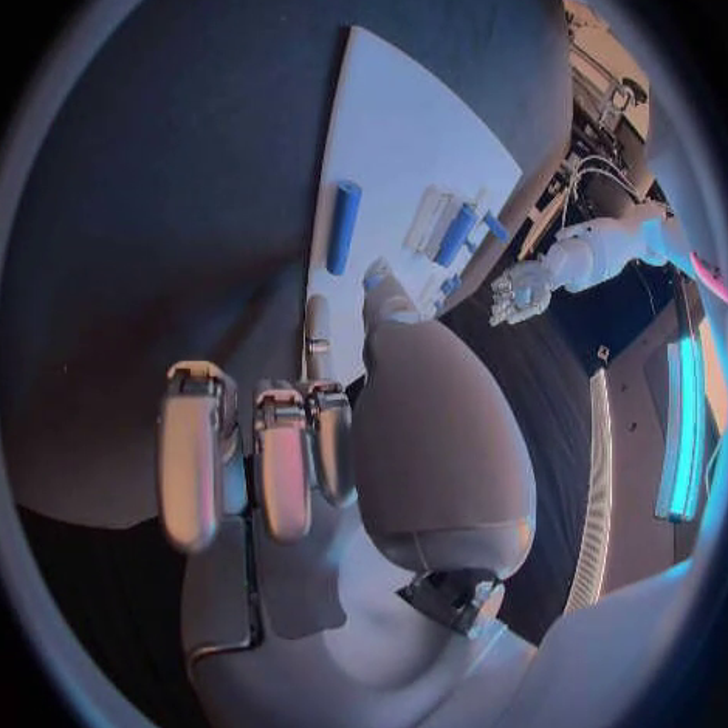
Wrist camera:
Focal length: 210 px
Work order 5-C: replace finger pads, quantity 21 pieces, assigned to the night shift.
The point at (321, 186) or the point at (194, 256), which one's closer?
the point at (194, 256)

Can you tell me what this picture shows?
A wrist camera's fisheye view shows a robot hand's fingers in front of a pale board with blue pieces on it, with another robotic hand off to the right.

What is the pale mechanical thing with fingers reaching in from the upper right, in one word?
Hand

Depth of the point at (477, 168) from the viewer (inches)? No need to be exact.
roughly 7 inches

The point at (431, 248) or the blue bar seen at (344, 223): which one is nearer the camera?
the blue bar seen at (344, 223)

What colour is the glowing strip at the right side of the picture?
Bright cyan blue

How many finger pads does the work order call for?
21 pieces

